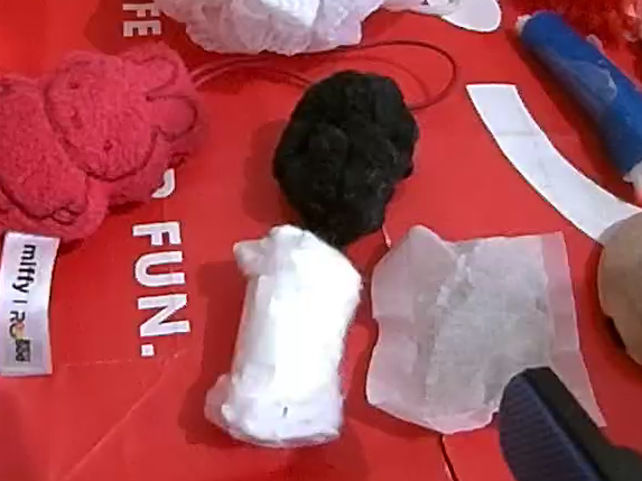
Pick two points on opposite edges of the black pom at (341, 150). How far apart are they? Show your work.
Physical size ~ 3.2 cm
Edge pixels: (289, 121), (398, 182)
Size in the image = sqrt((398 - 289)**2 + (182 - 121)**2) = 125 px
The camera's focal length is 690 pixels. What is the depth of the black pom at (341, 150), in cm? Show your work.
Depth = focal length * physical size / size in the image = 690 * 3.2 / 125 = 17.7 cm
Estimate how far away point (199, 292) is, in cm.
17.8
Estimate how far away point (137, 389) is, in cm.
16.3
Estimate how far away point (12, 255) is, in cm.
16.2
